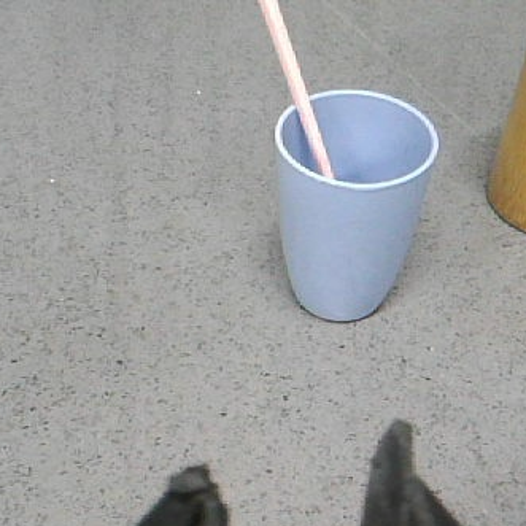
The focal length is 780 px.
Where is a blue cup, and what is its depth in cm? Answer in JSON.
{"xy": [348, 226], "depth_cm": 36.8}
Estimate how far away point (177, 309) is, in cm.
43.8
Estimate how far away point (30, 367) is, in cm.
40.6
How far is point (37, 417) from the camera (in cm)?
38.6
